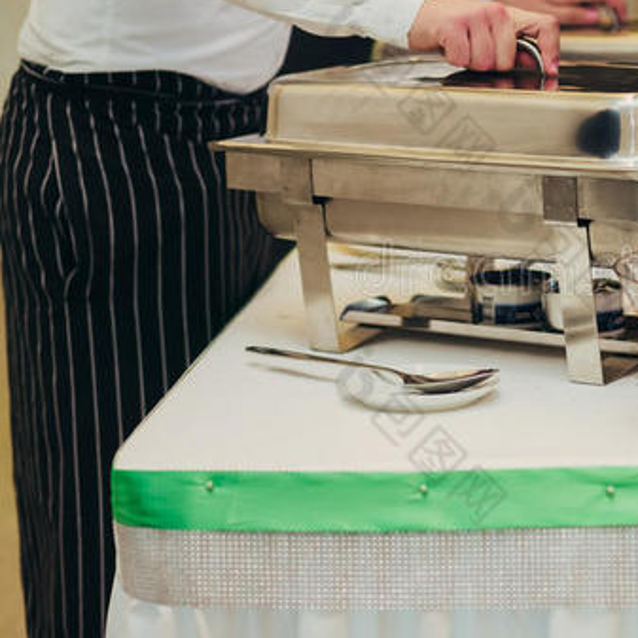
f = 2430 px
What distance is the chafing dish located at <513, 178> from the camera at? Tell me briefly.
The chafing dish located at <513, 178> appears at a camera distance of 7ft.
